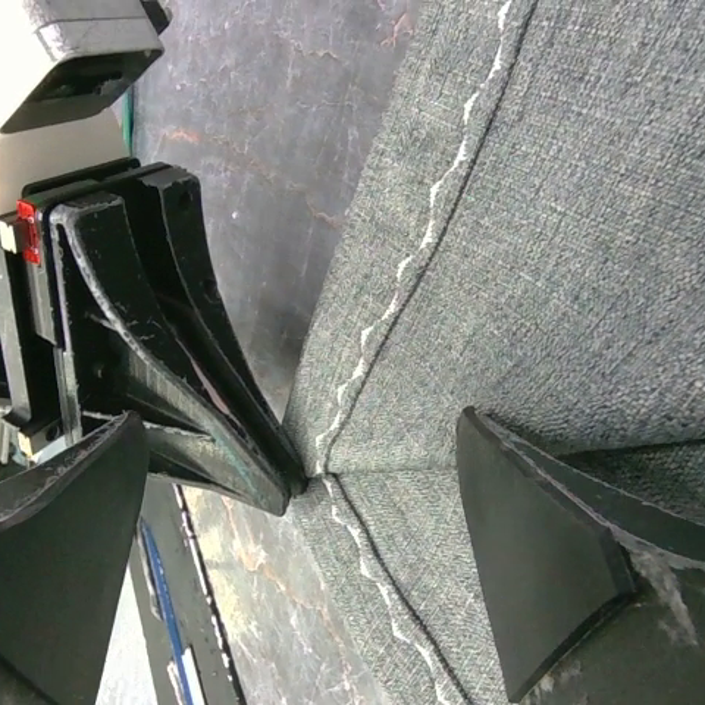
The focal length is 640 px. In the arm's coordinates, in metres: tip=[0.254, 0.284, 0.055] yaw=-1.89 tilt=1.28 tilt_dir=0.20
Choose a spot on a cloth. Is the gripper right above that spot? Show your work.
Cloth: at (632, 268)
Spot straight below the gripper: (456, 424)
Offset right in the picture ≈ 0.054 m
Offset up in the picture ≈ 0.033 m
Picture right, in the arm's axes = (cos(yaw), sin(yaw)) = (cos(-1.89), sin(-1.89)) = (-0.314, -0.949)
Picture up, in the arm's axes = (-sin(yaw), cos(yaw)) = (0.949, -0.314)
Move = offset right × picture right + offset up × picture up = 0.054 × (-0.314, -0.949) + 0.033 × (0.949, -0.314) = (0.014, -0.062) m
Target = tip + move = (0.254, 0.284) + (0.014, -0.062) = (0.268, 0.222) m
Length of the move = √(0.014² + (-0.062)²) = 0.064 m
Lined up (within 0.02 m)? 0.064 ≥ 0.02, so no
